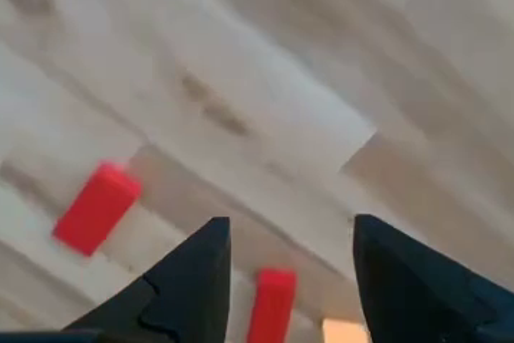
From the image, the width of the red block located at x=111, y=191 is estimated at 2.8cm.
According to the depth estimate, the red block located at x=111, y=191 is 28.5cm from the camera.
